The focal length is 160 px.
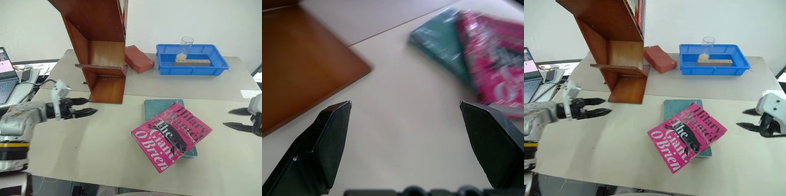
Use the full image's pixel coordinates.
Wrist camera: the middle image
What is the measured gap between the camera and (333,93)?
0.633 ft

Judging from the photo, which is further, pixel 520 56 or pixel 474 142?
pixel 520 56

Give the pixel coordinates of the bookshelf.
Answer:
[298, 62]

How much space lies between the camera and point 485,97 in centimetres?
22.2

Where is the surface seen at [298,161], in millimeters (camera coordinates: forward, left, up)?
(56, 33, -22)

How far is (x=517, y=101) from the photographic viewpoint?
22.7 cm

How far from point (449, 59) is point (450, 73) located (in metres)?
0.023

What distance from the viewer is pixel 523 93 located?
0.239 metres

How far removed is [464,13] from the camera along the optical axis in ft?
1.096

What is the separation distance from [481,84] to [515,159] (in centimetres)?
20.1

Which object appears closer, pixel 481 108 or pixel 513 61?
pixel 481 108

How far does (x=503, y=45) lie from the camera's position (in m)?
0.308

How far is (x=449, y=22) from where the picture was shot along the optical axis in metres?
0.331

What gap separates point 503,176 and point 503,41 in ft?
1.102

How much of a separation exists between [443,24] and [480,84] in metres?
0.159

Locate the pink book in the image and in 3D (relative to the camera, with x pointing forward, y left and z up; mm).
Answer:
(496, 62), at (270, -174, 62)

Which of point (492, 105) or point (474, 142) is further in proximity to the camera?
point (492, 105)

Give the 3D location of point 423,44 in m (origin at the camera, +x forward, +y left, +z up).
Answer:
(0.277, -0.052, 0.092)

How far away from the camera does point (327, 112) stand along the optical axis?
7.4cm
